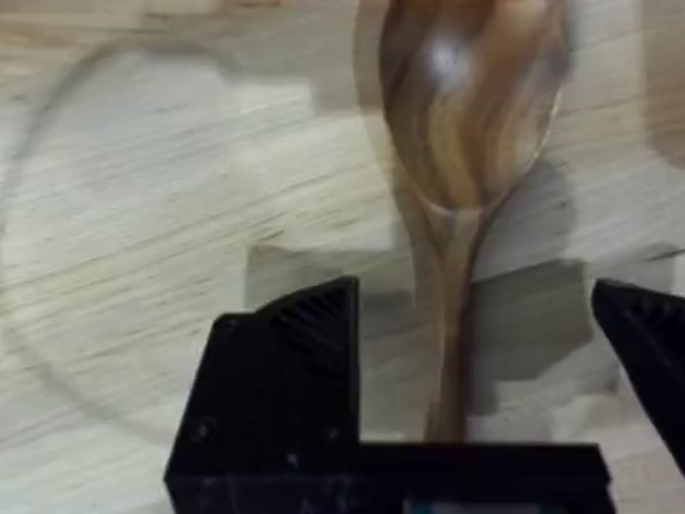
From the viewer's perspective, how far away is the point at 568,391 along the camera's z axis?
22.9 centimetres

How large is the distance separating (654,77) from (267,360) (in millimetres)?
188

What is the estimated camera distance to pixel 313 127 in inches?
8.13

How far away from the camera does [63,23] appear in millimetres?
198

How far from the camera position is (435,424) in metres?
0.217

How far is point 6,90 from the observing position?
201 mm

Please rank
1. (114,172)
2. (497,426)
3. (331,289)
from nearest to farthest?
(331,289), (114,172), (497,426)

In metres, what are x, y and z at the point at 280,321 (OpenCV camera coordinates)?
(-0.020, 0.021, 0.169)

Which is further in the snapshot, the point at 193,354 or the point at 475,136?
the point at 193,354

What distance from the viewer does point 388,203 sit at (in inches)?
8.36

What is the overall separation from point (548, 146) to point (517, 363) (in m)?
0.094

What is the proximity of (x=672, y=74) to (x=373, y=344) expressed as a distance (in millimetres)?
165

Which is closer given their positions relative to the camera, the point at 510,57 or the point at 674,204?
the point at 510,57

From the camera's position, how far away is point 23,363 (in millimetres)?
220

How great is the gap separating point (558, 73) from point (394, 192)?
7.4 centimetres

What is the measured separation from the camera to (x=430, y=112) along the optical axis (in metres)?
0.197

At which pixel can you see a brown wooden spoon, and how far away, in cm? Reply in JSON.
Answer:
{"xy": [468, 106], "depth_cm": 19.6}

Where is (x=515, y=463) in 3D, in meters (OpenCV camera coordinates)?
(0.036, 0.043, 0.107)
